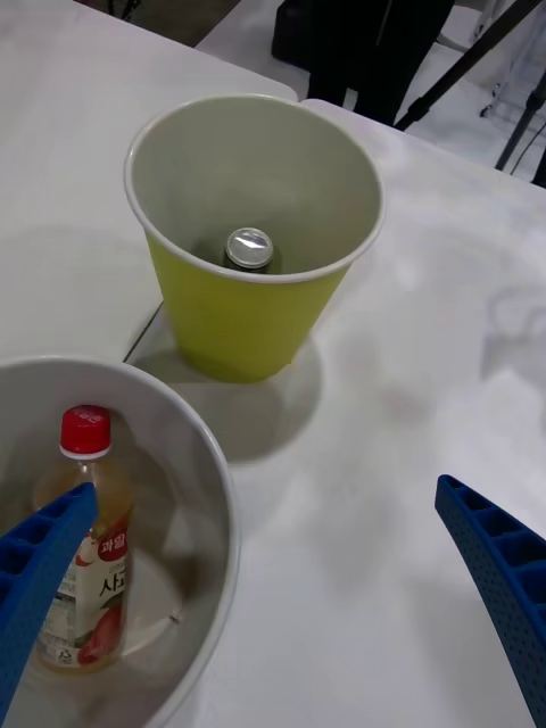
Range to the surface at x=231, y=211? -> ~0.491 m
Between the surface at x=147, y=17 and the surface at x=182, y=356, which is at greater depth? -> the surface at x=147, y=17
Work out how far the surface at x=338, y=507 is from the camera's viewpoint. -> ~0.471 m
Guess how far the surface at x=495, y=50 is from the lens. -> ~2.246 m
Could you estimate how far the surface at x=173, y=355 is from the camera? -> ~0.523 m
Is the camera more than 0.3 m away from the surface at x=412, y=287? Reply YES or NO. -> YES
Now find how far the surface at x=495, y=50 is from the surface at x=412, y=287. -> ~2.399 m
